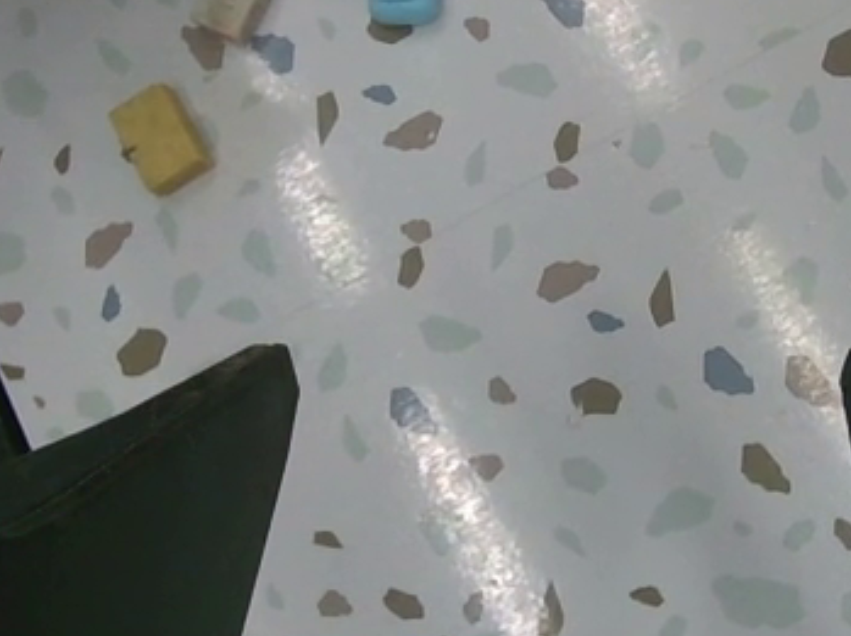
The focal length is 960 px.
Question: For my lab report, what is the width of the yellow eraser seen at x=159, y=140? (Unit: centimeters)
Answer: I'd estimate 2.5 cm.

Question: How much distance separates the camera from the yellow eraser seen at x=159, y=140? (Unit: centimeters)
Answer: I'd say 32.3 cm.

